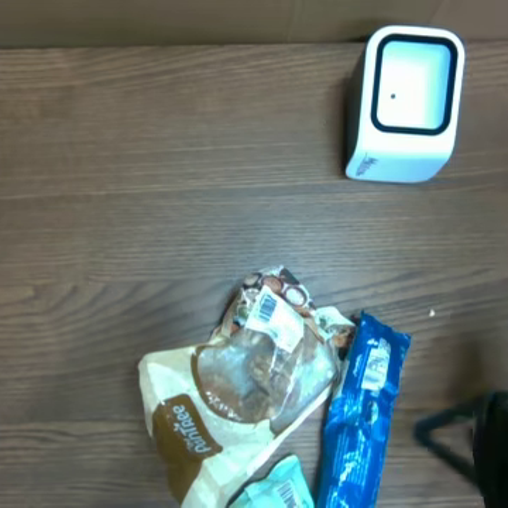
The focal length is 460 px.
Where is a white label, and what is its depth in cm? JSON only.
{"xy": [273, 319], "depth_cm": 40.1}
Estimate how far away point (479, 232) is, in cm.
46.2
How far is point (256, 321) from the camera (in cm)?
40.1
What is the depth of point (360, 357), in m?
0.404
